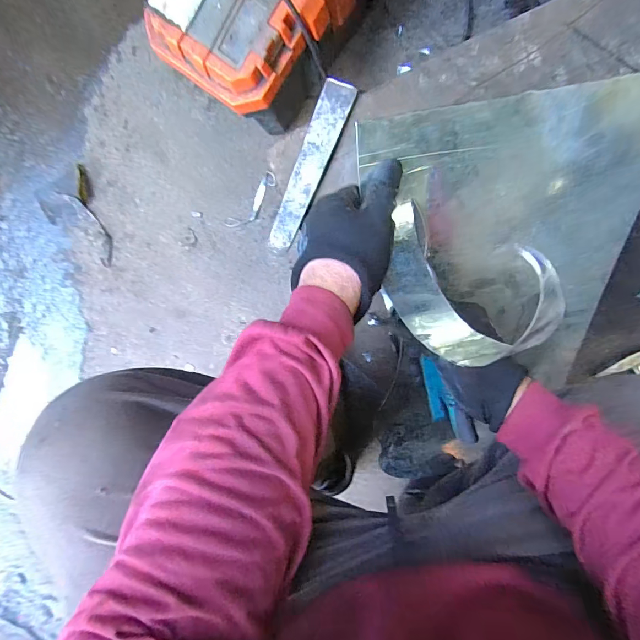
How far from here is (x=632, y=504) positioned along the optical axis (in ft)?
0.873

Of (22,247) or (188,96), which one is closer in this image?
(188,96)

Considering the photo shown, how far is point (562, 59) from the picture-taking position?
0.346 metres

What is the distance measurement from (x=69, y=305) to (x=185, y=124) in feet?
1.440

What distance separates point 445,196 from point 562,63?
155 mm

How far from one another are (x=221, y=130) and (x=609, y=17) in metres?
0.568

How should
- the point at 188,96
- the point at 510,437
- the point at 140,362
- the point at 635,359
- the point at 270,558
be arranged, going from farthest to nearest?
the point at 140,362, the point at 188,96, the point at 635,359, the point at 510,437, the point at 270,558

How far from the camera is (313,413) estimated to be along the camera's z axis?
27.4 cm

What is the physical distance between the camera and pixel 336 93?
0.374m

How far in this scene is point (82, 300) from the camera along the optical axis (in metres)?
0.784

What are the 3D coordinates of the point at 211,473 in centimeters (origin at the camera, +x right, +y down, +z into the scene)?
(-6.7, 9.5, 23.4)

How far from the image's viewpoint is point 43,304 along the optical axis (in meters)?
0.797

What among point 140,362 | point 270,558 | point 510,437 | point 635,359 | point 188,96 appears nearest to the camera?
point 270,558

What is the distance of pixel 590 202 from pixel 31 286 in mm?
981

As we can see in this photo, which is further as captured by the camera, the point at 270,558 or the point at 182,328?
the point at 182,328

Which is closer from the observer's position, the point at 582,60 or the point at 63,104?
the point at 582,60

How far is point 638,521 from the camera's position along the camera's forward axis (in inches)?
10.33

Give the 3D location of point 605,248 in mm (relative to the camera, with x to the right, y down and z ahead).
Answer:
(328, -82, 434)

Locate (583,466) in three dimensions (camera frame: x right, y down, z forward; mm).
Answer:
(200, 111, 287)

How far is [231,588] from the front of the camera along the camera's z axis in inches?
8.57

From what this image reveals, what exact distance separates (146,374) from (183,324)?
436mm

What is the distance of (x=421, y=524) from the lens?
37.7 centimetres

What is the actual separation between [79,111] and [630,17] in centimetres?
85.1
